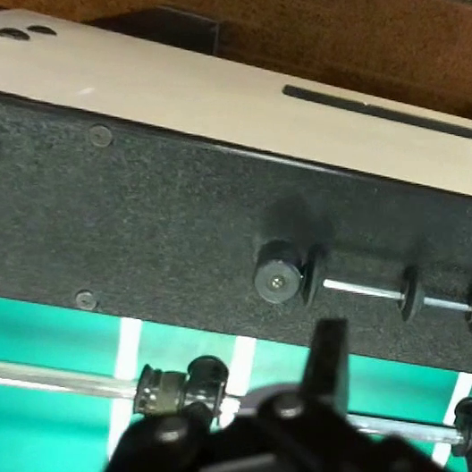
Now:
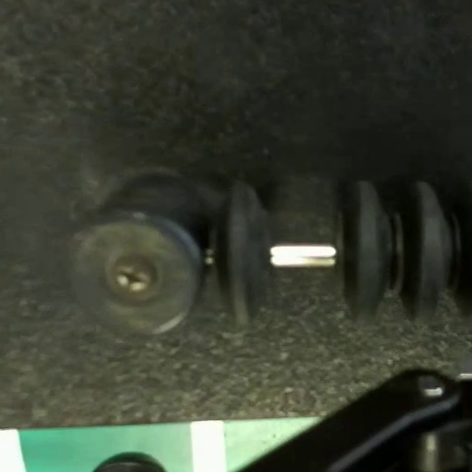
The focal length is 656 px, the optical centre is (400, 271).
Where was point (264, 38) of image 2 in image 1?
[334, 199]
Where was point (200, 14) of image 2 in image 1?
[313, 187]
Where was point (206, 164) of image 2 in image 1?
[301, 239]
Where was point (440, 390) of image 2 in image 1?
on the gripper
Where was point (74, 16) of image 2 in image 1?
[267, 180]
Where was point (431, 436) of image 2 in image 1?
on the gripper
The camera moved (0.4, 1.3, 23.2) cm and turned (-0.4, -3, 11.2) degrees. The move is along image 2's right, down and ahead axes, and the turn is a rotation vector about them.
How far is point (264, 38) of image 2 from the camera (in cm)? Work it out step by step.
Same point in image 1: (334, 199)
Lens distortion: small
With the camera's turn undone = (334, 199) rotated by (0.4, 3, -11.2) degrees = (355, 206)
Parallax in y = 206 − 38 = 168 px
Pixels from centre = 206 − 271 = -65 px
Depth = (focal length × move down − pixels from centre × move ahead) / parallax = (656 × 1.3 − (-65) × 23.2) / 168 = (852.8 − (-1508)) / 168 = 2360.8 / 168 = 14.1 cm
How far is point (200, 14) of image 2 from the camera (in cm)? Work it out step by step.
Same point in image 1: (313, 187)
Lens distortion: small
With the camera's turn undone = (313, 187) rotated by (0.4, 3, -11.2) degrees = (332, 198)
Parallax in y = 198 − 14 = 184 px
Pixels from centre = 198 − 271 = -73 px
Depth = (focal length × move down − pixels from centre × move ahead) / parallax = (656 × 1.3 − (-73) × 23.2) / 184 = (852.8 − (-1693.6)) / 184 = 2546.4 / 184 = 13.8 cm
